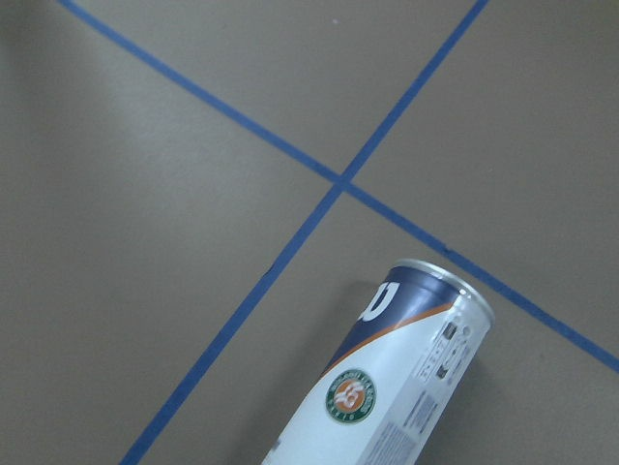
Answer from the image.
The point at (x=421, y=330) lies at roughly 10.6 inches from the camera.
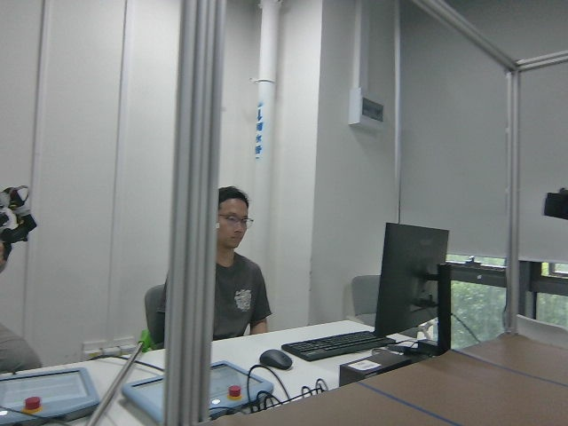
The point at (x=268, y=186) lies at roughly 105.9 inches from the camera.
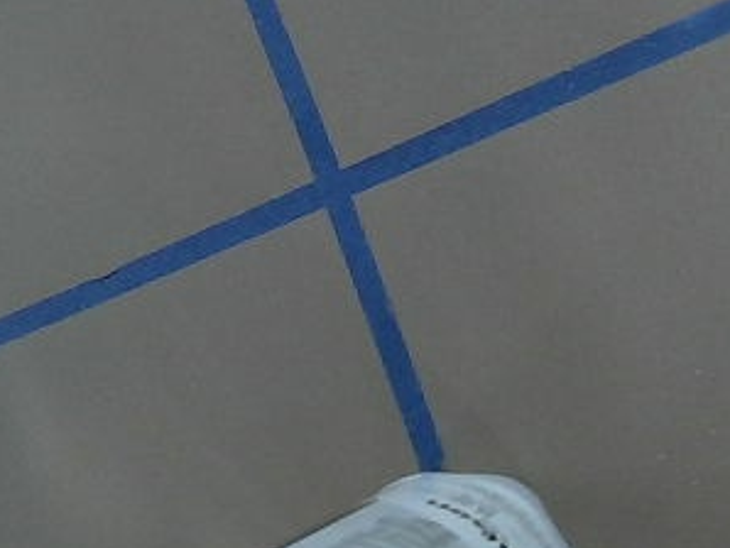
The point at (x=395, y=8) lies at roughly 15.2 inches from the camera.
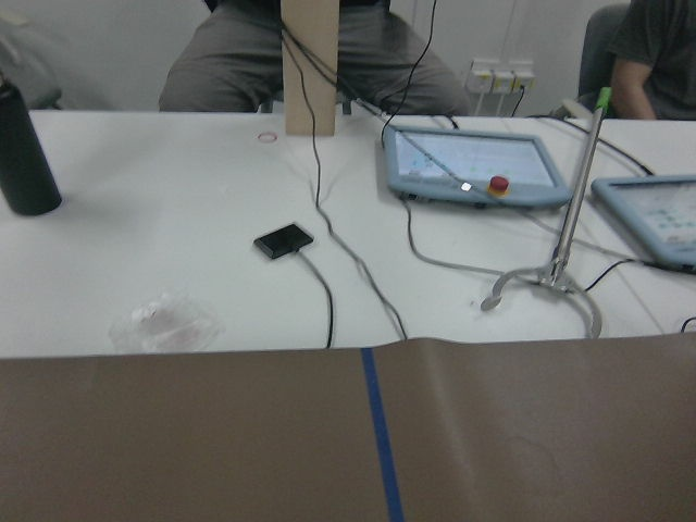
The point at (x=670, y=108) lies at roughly 51.8 inches from the camera.
